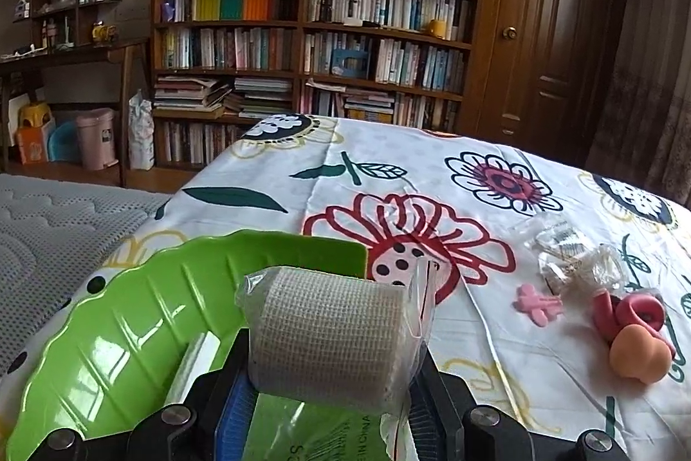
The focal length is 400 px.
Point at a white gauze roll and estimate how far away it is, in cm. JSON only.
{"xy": [331, 338], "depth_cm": 9.6}
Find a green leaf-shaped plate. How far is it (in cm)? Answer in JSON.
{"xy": [106, 370], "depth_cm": 18.0}
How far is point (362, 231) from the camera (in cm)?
34.2
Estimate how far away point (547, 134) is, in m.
1.878
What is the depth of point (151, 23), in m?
1.680
